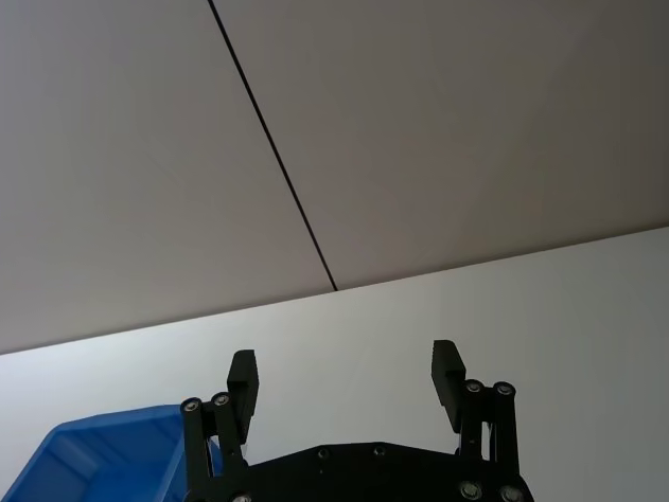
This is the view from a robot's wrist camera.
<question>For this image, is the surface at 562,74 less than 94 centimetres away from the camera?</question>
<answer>yes</answer>
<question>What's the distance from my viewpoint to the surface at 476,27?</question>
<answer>About 37.8 centimetres.</answer>
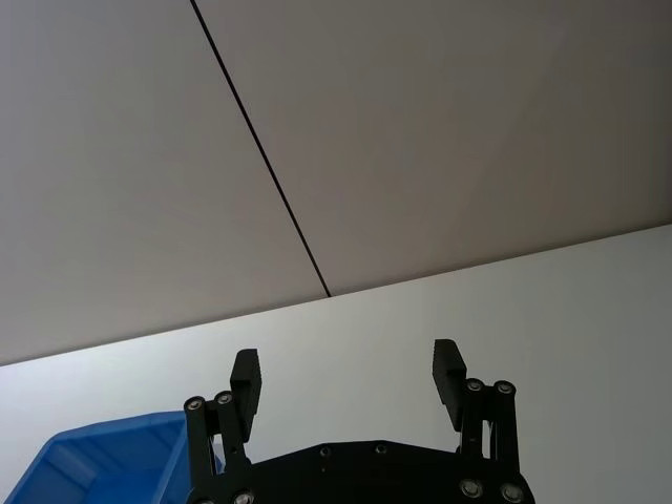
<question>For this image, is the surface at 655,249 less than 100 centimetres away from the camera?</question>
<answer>yes</answer>
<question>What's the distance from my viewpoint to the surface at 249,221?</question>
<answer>About 53.3 centimetres.</answer>
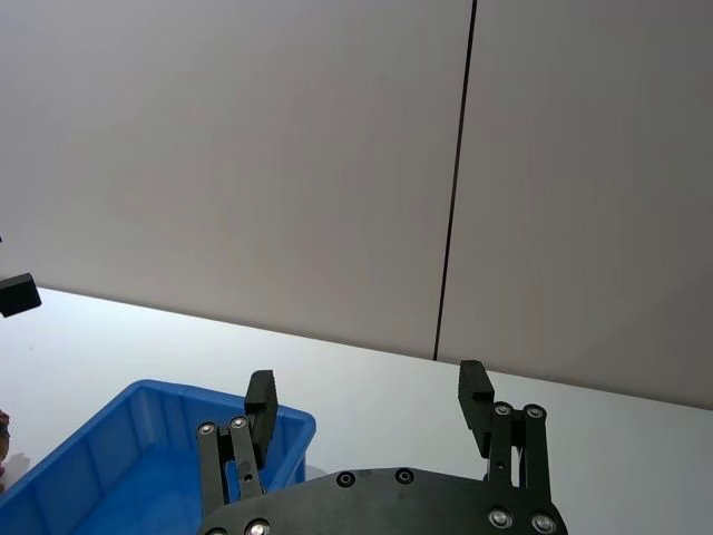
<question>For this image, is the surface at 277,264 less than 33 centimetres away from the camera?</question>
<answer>no</answer>
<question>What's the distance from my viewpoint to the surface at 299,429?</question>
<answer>About 36.4 centimetres.</answer>
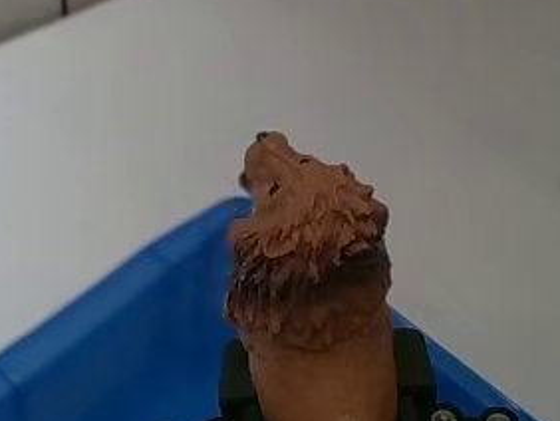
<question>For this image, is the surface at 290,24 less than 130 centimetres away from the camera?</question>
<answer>yes</answer>
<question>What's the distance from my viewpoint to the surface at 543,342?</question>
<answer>About 41.8 centimetres.</answer>
